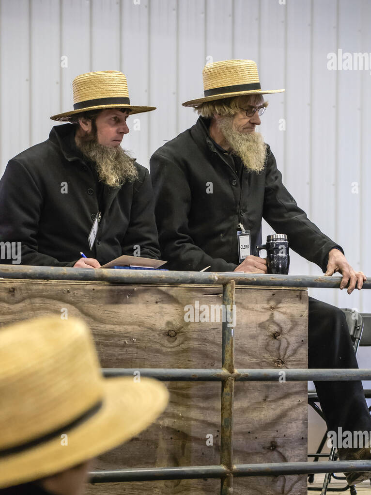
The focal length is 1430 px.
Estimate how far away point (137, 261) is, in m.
4.133
